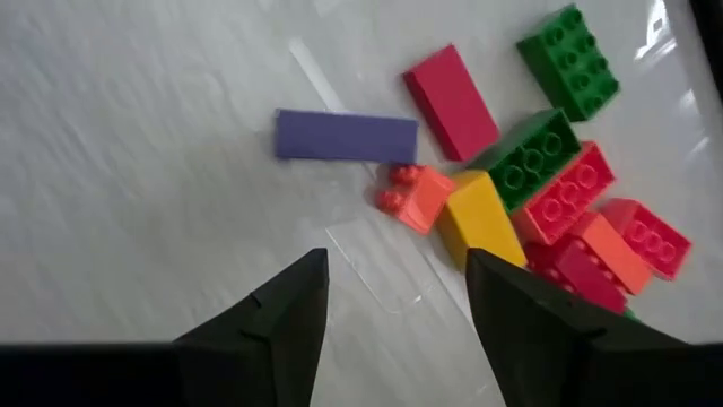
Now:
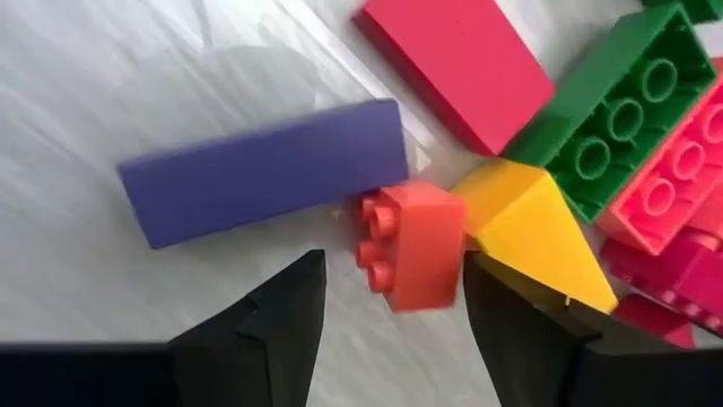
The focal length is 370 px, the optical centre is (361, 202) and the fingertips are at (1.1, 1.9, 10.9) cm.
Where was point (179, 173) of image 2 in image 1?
[307, 121]
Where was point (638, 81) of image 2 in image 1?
[541, 143]
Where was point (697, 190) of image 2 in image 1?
[574, 212]
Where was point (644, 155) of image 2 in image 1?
[543, 183]
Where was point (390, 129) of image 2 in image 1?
[410, 135]
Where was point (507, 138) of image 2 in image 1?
[471, 156]
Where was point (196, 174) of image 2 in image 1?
[315, 124]
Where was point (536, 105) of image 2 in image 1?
[488, 142]
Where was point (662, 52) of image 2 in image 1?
[554, 130]
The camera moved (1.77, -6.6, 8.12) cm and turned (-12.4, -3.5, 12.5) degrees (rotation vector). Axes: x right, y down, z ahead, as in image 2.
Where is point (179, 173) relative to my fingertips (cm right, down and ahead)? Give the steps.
Match in image 1: (307, 121)
Lens distortion: small
Without the rotation = (307, 121) rotated by (12.4, 3.5, -12.5) degrees = (301, 46)
Shift in y = 46 - 173 = -127 px
Pixels from centre = 46 - 202 = -156 px
Depth = (focal length * move down - pixels from centre * move ahead) / shift = (370 * (-6.6) - (-156) * 8.12) / (-127) = (-2442 - (-1266.72)) / (-127) = -1175.28 / (-127) = 9.3 cm
Right of the camera = (x - centre x) * depth / focal length = (179 - 361) * 9.3 / 370 = -4.6 cm
Down from the camera = (y - centre y) * depth / focal length = (173 - 202) * 9.3 / 370 = -0.7 cm
From the fingertips = (right, down, depth) - fingertips = (-4.6, -0.7, 9.3) - (1.1, 1.9, 10.9) = (-5.7, -2.6, -1.6) cm
Would closing now pinch that exact spot? no
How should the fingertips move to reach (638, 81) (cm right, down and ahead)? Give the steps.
Match in image 1: (541, 143)
Lens distortion: small
Without the rotation = (541, 143) rotated by (12.4, 3.5, -12.5) degrees = (556, 8)
Shift in x = 556 - 638 = -82 px
Pixels from centre = 556 - 361 = 195 px
Depth = (focal length * move right - pixels from centre * move ahead) / shift = (370 * 1.77 - 195 * 8.12) / (-82) = (654.9 - 1583.4) / (-82) = -928.5 / (-82) = 11.3 cm
Right of the camera = (x - centre x) * depth / focal length = (638 - 361) * 11.3 / 370 = 8.5 cm
Down from the camera = (y - centre y) * depth / focal length = (81 - 202) * 11.3 / 370 = -3.7 cm
From the fingertips = (right, down, depth) - fingertips = (8.5, -3.7, 11.3) - (1.1, 1.9, 10.9) = (7.4, -5.6, 0.4) cm
Would closing now pinch that exact spot? no
